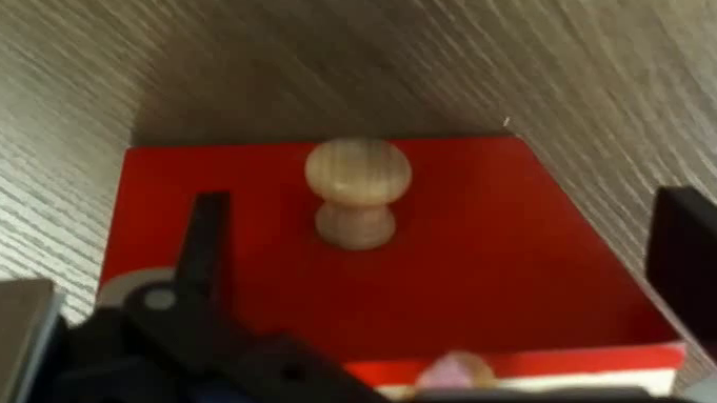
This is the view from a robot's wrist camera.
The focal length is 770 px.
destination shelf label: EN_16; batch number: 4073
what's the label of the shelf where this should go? EN_16
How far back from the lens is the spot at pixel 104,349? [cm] 11.2 cm
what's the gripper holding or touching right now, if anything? nothing that can be seen
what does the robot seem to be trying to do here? reaching for a knob on a red object
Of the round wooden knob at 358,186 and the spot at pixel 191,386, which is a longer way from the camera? The round wooden knob at 358,186
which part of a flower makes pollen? the anther
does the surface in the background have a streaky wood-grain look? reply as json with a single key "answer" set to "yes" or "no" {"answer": "yes"}
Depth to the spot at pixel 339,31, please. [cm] 20.8 cm
